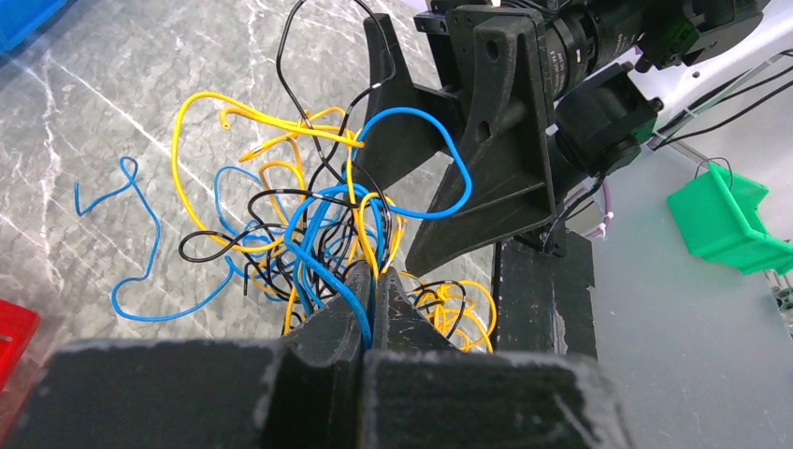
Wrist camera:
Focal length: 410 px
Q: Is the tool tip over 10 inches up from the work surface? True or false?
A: false
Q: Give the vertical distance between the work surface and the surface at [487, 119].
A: 7.5 inches
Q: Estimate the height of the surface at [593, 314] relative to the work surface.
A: 0.0 inches
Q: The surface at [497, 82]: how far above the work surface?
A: 8.1 inches
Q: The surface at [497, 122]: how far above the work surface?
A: 7.6 inches
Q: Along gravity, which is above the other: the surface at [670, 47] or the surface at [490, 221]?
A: the surface at [670, 47]
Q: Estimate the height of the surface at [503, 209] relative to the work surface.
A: 6.0 inches
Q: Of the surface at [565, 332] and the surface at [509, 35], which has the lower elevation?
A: the surface at [565, 332]
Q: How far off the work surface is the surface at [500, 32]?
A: 8.7 inches
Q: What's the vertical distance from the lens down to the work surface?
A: 11.2 inches
